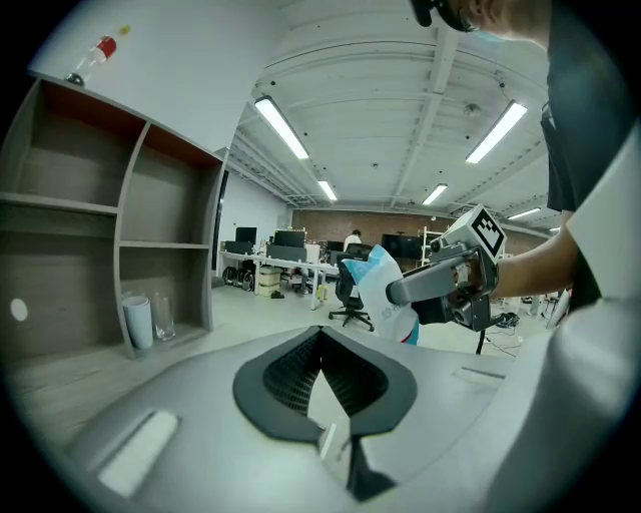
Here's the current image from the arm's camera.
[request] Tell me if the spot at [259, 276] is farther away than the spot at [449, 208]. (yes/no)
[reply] No
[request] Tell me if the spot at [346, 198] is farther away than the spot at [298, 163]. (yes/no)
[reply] Yes
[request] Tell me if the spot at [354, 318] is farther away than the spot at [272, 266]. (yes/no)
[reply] No
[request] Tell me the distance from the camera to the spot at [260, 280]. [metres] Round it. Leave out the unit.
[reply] 2.9
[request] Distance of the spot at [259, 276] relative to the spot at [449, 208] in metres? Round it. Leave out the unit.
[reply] 5.6
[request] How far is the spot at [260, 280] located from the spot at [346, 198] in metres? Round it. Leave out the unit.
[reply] 3.5
